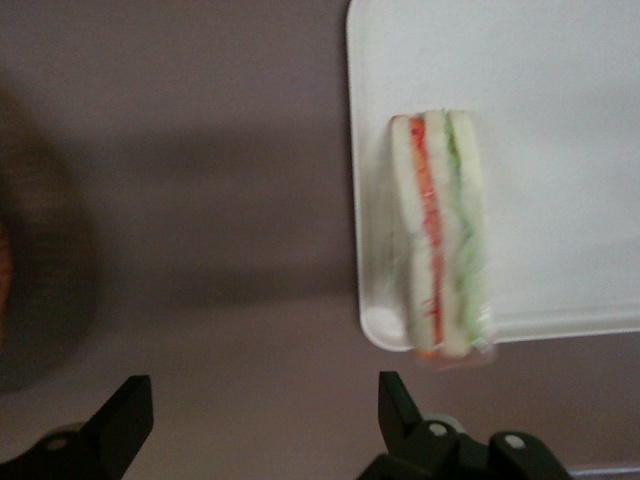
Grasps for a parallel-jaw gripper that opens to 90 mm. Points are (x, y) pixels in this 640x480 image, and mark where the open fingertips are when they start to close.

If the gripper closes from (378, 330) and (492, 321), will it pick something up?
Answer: No

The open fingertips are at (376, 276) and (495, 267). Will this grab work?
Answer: Yes

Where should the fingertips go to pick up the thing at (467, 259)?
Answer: [[379, 232], [485, 233]]

